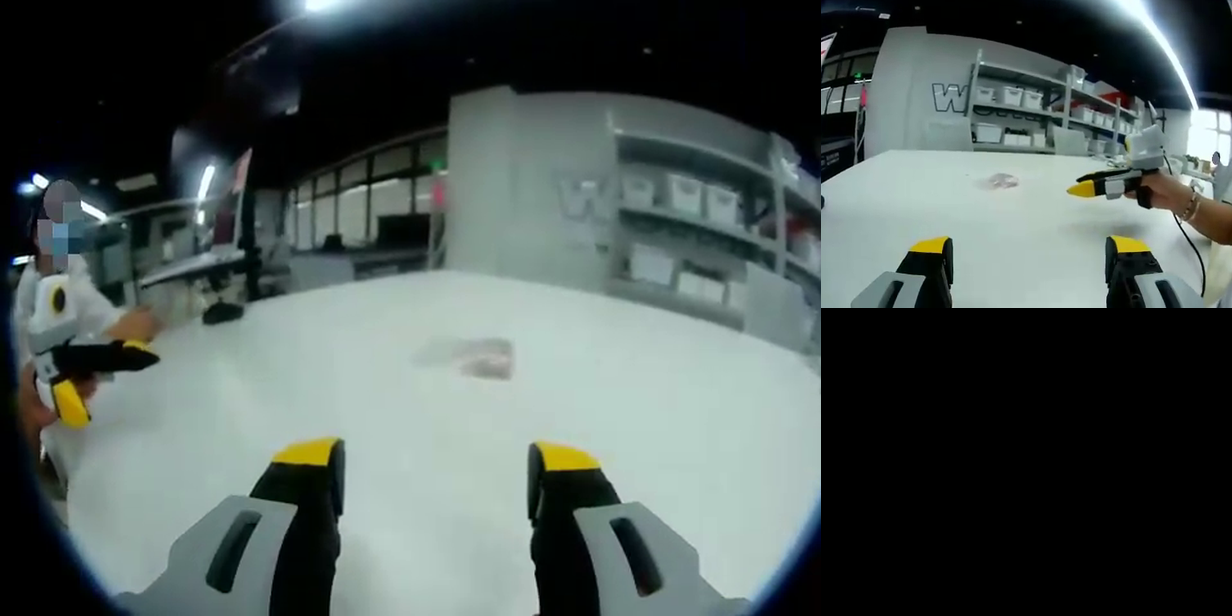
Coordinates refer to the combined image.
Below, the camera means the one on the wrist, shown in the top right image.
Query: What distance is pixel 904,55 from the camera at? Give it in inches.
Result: 92.6
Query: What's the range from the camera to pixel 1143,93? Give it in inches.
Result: 174.6
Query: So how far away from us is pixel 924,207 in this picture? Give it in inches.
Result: 10.6
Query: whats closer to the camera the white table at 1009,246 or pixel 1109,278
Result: pixel 1109,278
